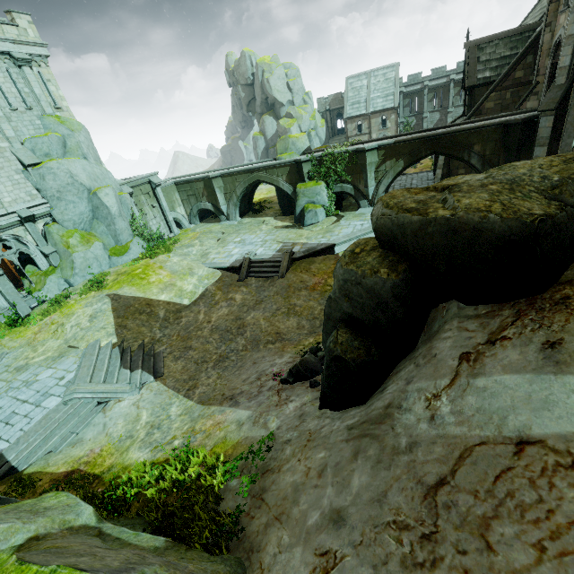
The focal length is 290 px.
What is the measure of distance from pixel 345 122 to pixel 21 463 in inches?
2205

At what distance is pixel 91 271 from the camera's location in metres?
20.6

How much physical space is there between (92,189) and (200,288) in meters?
11.0

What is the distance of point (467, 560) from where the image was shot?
2.47 metres

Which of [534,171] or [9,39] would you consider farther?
[9,39]

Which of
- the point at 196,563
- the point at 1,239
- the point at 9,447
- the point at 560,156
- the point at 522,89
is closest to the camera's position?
the point at 196,563

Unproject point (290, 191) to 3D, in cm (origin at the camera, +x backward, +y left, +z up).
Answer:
(-2570, -28, 855)

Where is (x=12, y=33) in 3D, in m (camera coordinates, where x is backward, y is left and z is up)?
(-17.97, 17.21, 15.86)

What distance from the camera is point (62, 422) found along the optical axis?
10648 mm

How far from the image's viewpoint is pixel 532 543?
2.28m

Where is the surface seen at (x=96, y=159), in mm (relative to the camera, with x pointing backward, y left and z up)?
(-21859, 14516, 9734)

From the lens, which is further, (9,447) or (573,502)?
(9,447)

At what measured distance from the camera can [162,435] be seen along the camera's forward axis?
9602 millimetres

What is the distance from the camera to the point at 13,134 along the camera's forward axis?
59.3ft

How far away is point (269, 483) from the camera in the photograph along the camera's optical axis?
510cm

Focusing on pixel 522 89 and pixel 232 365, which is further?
pixel 522 89

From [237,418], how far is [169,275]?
45.4 feet

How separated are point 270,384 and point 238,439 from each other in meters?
2.81

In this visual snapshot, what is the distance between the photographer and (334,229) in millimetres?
22062

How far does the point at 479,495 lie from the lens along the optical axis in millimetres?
2729

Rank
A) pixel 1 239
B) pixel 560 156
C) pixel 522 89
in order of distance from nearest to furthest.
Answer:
pixel 560 156
pixel 1 239
pixel 522 89

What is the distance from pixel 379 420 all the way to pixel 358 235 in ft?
55.9

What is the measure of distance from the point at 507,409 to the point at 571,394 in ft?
1.87
